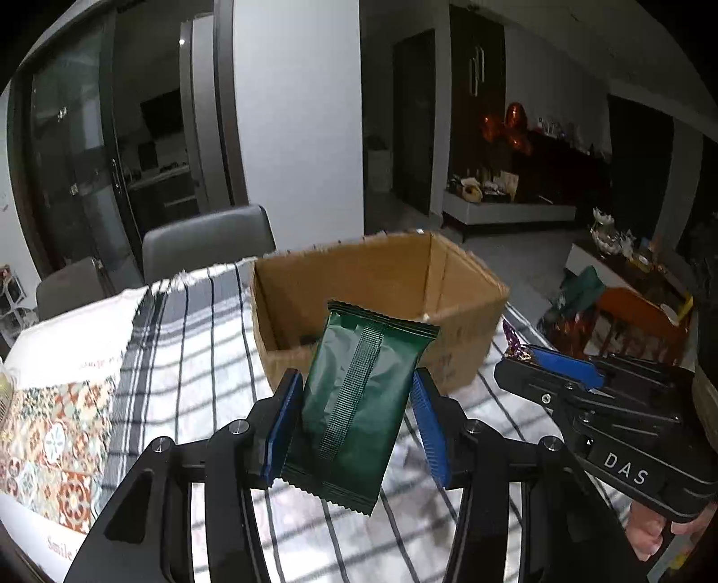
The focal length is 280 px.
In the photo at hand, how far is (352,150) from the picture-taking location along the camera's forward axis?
48.16 inches

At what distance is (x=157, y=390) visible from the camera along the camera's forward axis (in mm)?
320

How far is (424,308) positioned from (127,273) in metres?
1.747

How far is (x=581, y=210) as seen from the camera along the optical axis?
2.579 metres

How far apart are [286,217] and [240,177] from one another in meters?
0.320

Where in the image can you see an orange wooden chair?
(637,314)

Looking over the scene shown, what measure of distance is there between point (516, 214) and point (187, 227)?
2673 millimetres

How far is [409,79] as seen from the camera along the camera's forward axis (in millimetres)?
2260

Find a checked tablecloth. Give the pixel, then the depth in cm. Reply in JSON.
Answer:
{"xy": [198, 359], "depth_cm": 37.2}

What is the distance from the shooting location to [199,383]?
0.338 meters

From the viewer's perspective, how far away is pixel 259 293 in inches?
10.95

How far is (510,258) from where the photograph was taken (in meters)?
2.076

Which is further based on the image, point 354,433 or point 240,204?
point 240,204

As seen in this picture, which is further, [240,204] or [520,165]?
[520,165]

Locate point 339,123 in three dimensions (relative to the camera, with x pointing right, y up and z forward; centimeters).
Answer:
(-7.9, 87.1, 112.0)

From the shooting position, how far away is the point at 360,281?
0.349m

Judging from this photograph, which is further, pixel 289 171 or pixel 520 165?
pixel 520 165

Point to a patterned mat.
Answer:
(50, 431)

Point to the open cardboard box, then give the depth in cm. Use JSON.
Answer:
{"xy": [467, 287], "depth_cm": 30.4}

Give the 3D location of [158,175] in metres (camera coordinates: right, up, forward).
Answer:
(-2.257, 1.489, 2.299)

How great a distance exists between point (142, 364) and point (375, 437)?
447 mm

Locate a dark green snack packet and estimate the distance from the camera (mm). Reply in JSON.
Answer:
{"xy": [359, 399], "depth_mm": 112}
